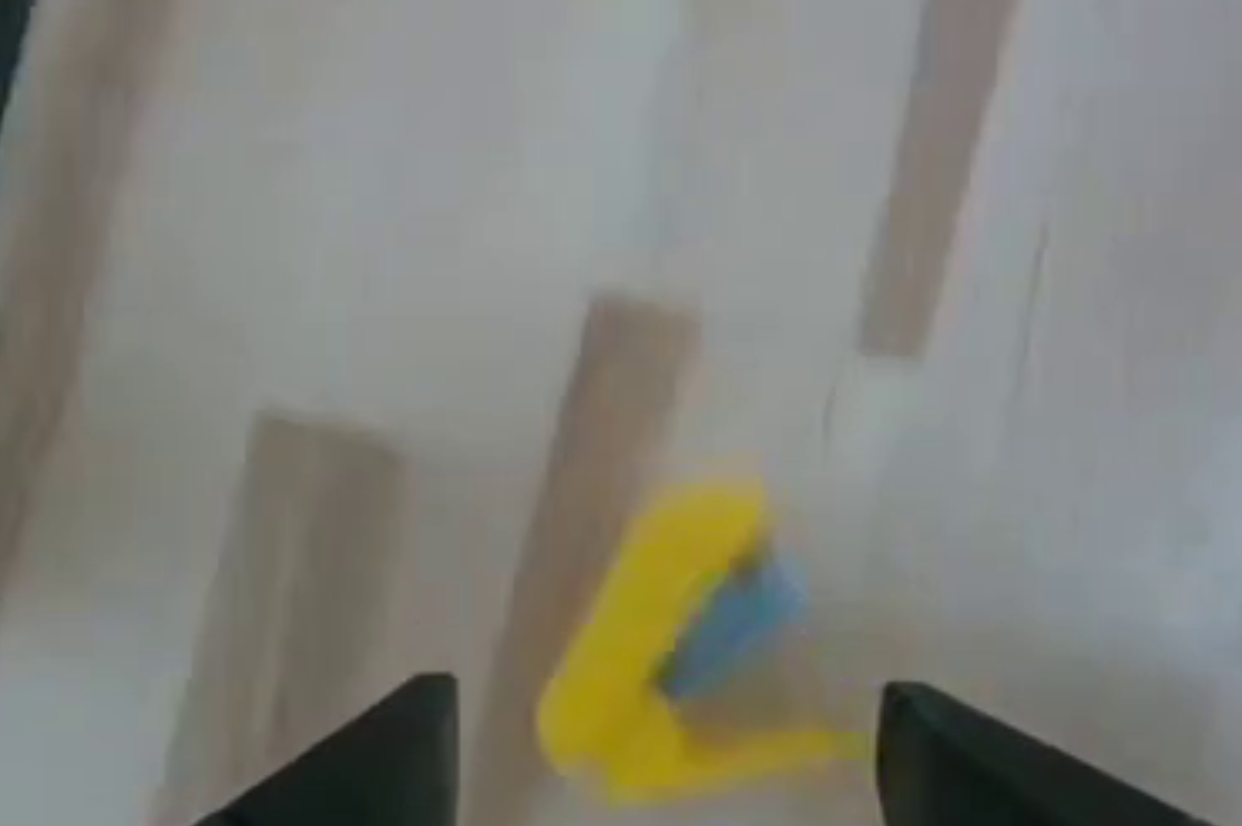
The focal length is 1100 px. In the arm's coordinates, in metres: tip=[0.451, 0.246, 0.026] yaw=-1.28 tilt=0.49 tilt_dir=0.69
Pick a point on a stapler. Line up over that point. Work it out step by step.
Stapler: pixel (669, 649)
Going straight down, the gripper lands at: (693, 709)
Gap right in the picture ≈ -0.002 m
Gap up in the picture ≈ 0.007 m
Picture right, in the arm's axes = (cos(yaw), sin(yaw)) = (cos(-1.28), sin(-1.28)) = (0.287, -0.958)
Picture up, in the arm's axes = (-sin(yaw), cos(yaw)) = (0.958, 0.287)
Move = gap right * picture right + gap up * picture up = -0.002 * (0.287, -0.958) + 0.007 * (0.958, 0.287) = (0.006, 0.004) m
Target = tip + move = (0.451, 0.246) + (0.006, 0.004) = (0.457, 0.250) m
Length of the move = sqrt(0.006^2 + 0.004^2) = 0.007 m
Already lined up (within 0.02 m)? 0.007 < 0.02, so yes
